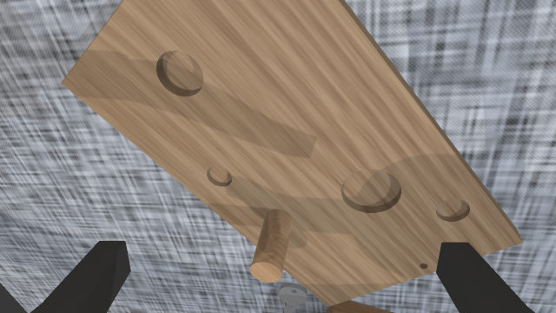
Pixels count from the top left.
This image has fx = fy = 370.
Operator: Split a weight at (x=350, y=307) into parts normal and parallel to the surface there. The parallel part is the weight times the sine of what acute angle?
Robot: ~90 degrees
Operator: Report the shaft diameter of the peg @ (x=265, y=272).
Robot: ~1.5 cm
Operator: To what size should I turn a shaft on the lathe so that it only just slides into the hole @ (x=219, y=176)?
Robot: ~1.3 cm
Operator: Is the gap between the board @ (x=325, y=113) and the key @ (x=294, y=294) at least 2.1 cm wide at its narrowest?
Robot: nope
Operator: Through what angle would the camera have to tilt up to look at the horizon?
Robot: ~52 degrees
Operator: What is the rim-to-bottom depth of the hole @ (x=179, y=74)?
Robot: ~0.7 cm
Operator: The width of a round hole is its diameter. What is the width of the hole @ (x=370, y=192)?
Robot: ~2.8 cm
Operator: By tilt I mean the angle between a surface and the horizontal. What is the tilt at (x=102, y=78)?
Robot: ~0 degrees
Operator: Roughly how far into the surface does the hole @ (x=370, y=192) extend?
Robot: ~0.5 cm
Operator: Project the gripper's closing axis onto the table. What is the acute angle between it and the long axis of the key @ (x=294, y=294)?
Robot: ~81 degrees
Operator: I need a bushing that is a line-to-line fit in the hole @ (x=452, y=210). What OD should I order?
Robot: ~1.5 cm
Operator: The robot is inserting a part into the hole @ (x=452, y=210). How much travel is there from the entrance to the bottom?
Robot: ~0.3 cm
